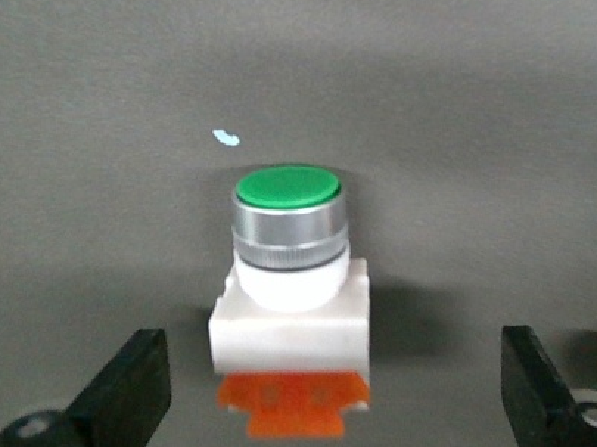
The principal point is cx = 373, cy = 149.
Using a camera-centered coordinate system with x right, y down, z forward, where is the green button, in cm?
(-2.1, 0.9, 13.5)

